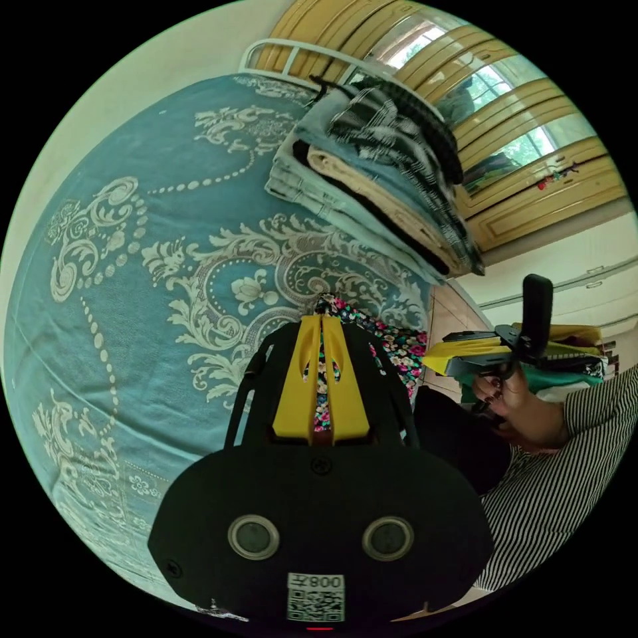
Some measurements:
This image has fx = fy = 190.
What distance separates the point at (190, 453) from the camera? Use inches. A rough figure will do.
7 inches

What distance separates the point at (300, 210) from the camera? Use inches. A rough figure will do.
11 inches

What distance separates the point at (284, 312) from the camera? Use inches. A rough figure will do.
10 inches

